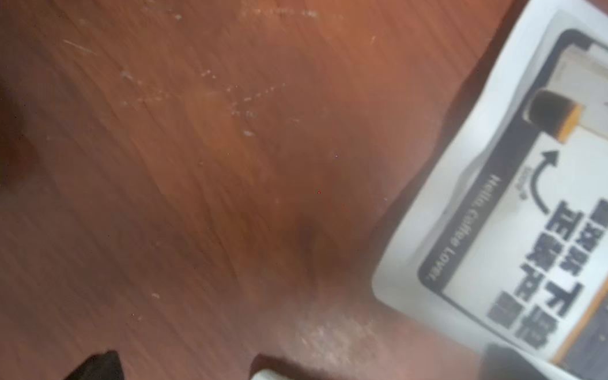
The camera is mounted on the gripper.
Looking at this photo, what's the depth of point 603,178? Use a full sentence. From the viewpoint of this photo, point 603,178 is 12.0 cm away.
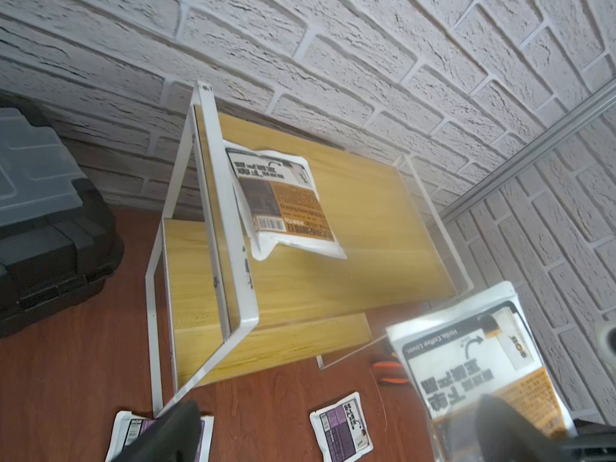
Looking at this photo, what's the depth of point 389,439? Use a full sentence. From the viewpoint of this photo, point 389,439 is 58.4 cm away.
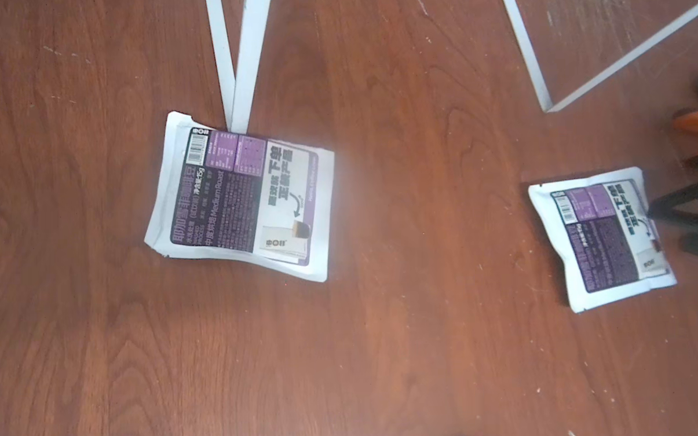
Looking at this photo, what's the depth of point 36,195? Use a full sentence. From the viewpoint of this photo, point 36,195 is 21.8 cm away.
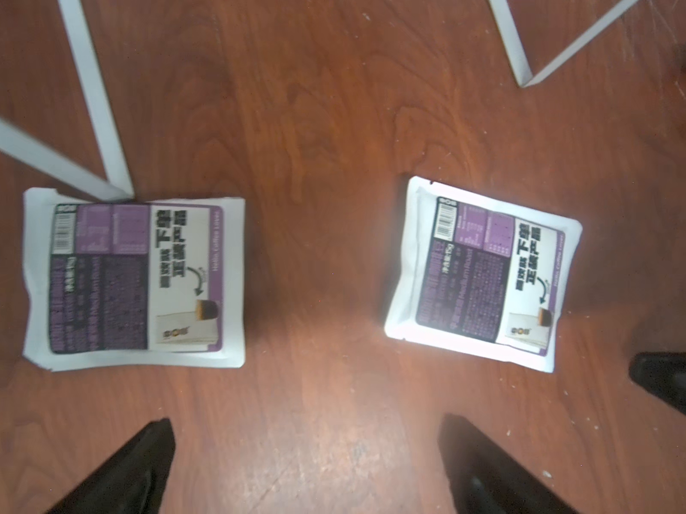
Looking at this photo, what's the depth of point 434,119? Use a full sentence. From the viewpoint of this photo, point 434,119 is 21.4 cm away.
